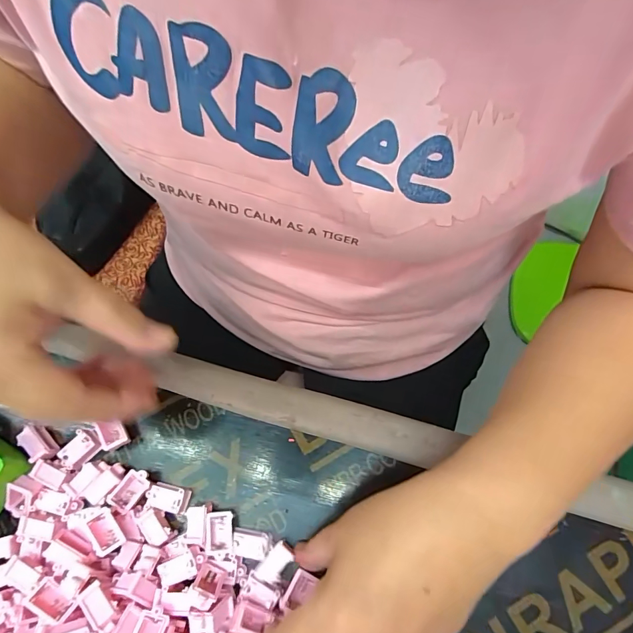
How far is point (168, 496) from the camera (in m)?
0.28
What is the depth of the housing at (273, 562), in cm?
27.0
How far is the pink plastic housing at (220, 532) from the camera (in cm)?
27.9
